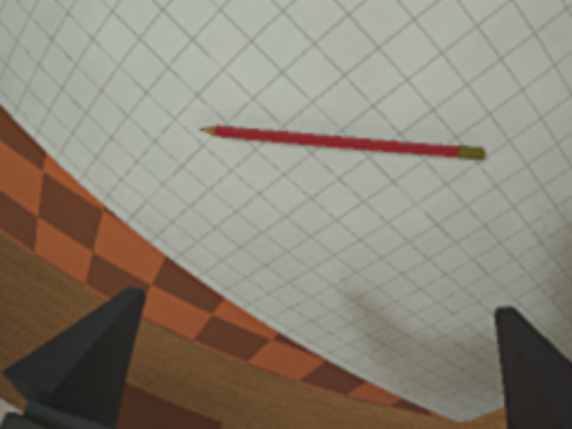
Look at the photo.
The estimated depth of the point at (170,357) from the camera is 1.718 metres.
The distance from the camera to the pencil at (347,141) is 0.203 metres.
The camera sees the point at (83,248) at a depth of 0.306 metres.
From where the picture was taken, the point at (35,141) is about 0.247 metres away.
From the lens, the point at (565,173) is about 0.202 metres away.
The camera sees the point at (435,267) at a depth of 0.261 metres.
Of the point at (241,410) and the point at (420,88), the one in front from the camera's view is the point at (420,88).
